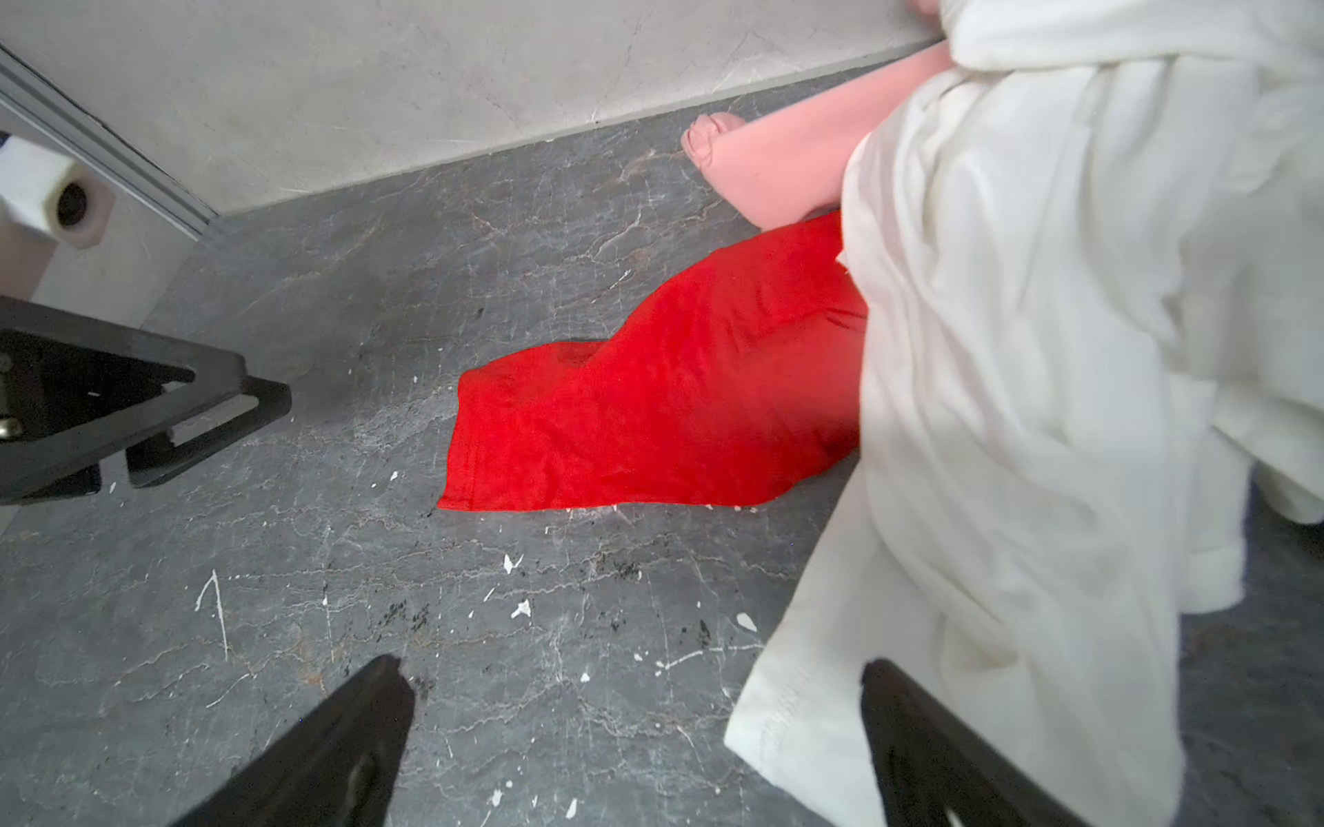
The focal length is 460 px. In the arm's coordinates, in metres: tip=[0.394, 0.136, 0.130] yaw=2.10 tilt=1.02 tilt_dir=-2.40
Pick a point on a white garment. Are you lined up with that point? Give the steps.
White garment: pixel (1082, 211)
Where the gripper would land if lowered vertically: (724, 684)
Error right in the picture ≈ 0.126 m
Error up in the picture ≈ 0.103 m
Picture right, in the arm's axes = (cos(yaw), sin(yaw)) = (cos(2.10), sin(2.10)) = (-0.505, 0.863)
Picture up, in the arm's axes = (-sin(yaw), cos(yaw)) = (-0.863, -0.505)
Move = error right × picture right + error up × picture up = 0.126 × (-0.505, 0.863) + 0.103 × (-0.863, -0.505) = (-0.153, 0.057) m
Goal = tip + move = (0.394, 0.136) + (-0.153, 0.057) = (0.241, 0.193) m
Distance to move = √((-0.153)² + 0.057²) = 0.163 m
Lined up (within 0.02 m)? 0.163 ≥ 0.02, so no
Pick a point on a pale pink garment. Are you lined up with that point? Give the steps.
Pale pink garment: pixel (774, 162)
Where the gripper would land if lowered vertically: (724, 684)
Error right in the picture ≈ 0.056 m
Error up in the picture ≈ 0.198 m
Picture right, in the arm's axes = (cos(yaw), sin(yaw)) = (cos(2.10), sin(2.10)) = (-0.505, 0.863)
Picture up, in the arm's axes = (-sin(yaw), cos(yaw)) = (-0.863, -0.505)
Move = error right × picture right + error up × picture up = 0.056 × (-0.505, 0.863) + 0.198 × (-0.863, -0.505) = (-0.199, -0.052) m
Goal = tip + move = (0.394, 0.136) + (-0.199, -0.052) = (0.195, 0.084) m
Distance to move = √((-0.199)² + (-0.052)²) = 0.206 m
Lined up (within 0.02 m)? 0.206 ≥ 0.02, so no
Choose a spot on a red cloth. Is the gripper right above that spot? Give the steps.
Red cloth: pixel (705, 409)
Where the gripper would land if lowered vertically: (724, 684)
Error right in the picture ≈ 0.007 m, after correcting for the viewing angle (in raw pixels, the point is left of the landing spot)
Error up in the picture ≈ 0.106 m
Picture right, in the arm's axes = (cos(yaw), sin(yaw)) = (cos(2.10), sin(2.10)) = (-0.505, 0.863)
Picture up, in the arm's axes = (-sin(yaw), cos(yaw)) = (-0.863, -0.505)
Move = error right × picture right + error up × picture up = 0.007 × (-0.505, 0.863) + 0.106 × (-0.863, -0.505) = (-0.095, -0.047) m
Goal = tip + move = (0.394, 0.136) + (-0.095, -0.047) = (0.299, 0.089) m
Distance to move = √((-0.095)² + (-0.047)²) = 0.106 m
Lined up (within 0.02 m)? 0.106 ≥ 0.02, so no
